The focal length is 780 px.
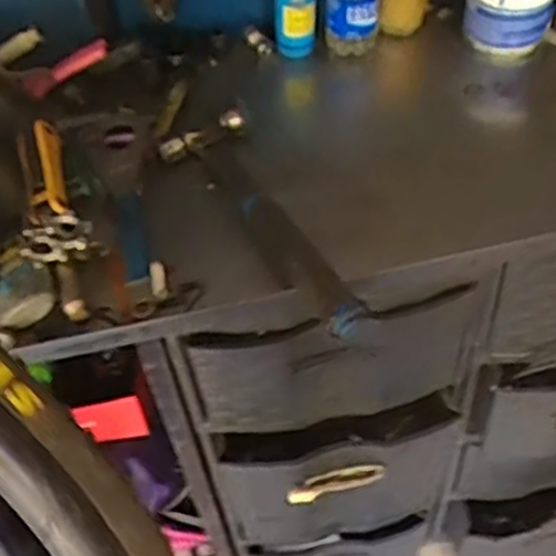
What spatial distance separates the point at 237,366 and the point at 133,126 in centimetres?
28.9

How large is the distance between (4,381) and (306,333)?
1.177ft

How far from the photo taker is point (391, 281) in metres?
0.774

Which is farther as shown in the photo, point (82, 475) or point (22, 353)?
point (22, 353)

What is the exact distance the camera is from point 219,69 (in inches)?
37.85

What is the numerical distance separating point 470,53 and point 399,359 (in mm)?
389

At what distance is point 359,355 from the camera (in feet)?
2.734

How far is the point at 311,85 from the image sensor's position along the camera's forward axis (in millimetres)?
997

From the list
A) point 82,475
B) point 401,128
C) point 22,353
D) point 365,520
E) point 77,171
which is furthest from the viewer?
point 365,520

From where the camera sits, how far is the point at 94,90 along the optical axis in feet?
3.186

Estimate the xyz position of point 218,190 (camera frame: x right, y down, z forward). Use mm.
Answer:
(-64, -94, 831)

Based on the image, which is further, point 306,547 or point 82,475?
point 306,547

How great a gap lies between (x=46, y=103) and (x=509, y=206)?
74.5cm

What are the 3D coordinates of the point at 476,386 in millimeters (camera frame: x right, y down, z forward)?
(254, 139, 1005)

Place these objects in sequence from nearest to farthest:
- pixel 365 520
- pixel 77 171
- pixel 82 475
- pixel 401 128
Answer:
1. pixel 82 475
2. pixel 77 171
3. pixel 401 128
4. pixel 365 520

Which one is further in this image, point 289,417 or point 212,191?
point 289,417

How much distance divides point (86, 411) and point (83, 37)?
623 millimetres

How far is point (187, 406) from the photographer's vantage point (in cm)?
86.9

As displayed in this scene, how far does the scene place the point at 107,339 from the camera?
71.2cm

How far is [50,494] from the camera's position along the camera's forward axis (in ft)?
1.548

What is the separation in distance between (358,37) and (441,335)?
0.371m

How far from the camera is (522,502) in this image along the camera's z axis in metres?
1.275

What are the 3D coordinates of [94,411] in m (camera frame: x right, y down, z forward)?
(-0.301, 0.220, 1.262)
